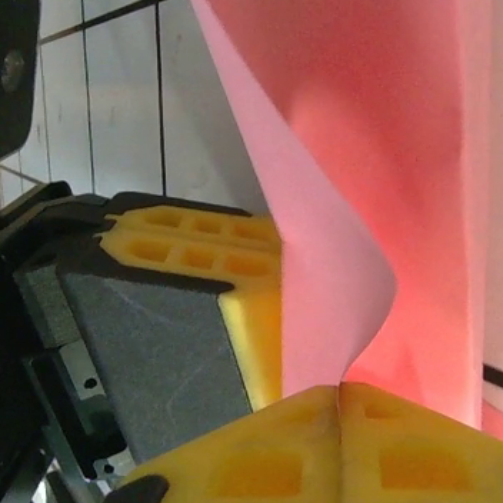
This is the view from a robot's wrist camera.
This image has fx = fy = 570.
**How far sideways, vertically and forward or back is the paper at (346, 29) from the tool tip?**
Right: 2 mm, up: 52 mm, forward: 58 mm.

